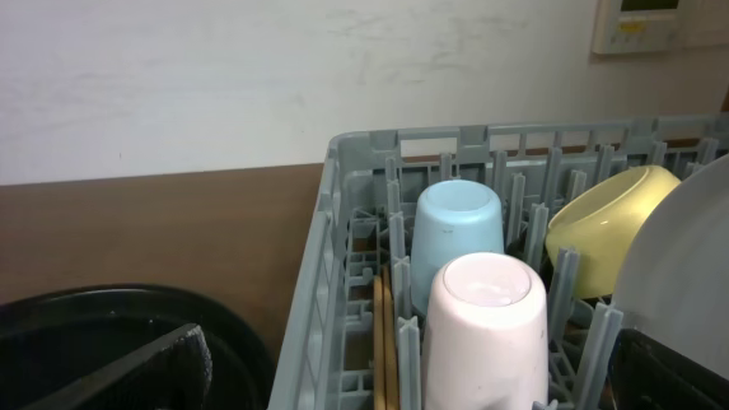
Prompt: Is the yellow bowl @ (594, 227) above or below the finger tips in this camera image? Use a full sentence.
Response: The yellow bowl @ (594, 227) appears above the finger tips in the camera image.

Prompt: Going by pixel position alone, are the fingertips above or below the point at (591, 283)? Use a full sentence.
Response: The fingertips appear below the point at (591, 283) in the photo.

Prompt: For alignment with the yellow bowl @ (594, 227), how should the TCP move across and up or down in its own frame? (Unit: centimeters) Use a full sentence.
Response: Aligning the claw with the yellow bowl @ (594, 227) in the end effector's frame takes 12cm right and 6cm down.

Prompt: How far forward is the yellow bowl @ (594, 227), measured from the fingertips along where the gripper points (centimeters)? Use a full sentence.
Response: For the fingertips to be even with the yellow bowl @ (594, 227), the arm must advance 17cm.

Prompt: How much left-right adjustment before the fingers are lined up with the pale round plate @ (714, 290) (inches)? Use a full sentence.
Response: To line the gripper up with the pale round plate @ (714, 290), it needs to move 7in right.

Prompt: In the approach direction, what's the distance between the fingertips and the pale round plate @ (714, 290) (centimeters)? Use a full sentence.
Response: In the pointing direction, the distance still to close between the jaws and the pale round plate @ (714, 290) is 11cm.

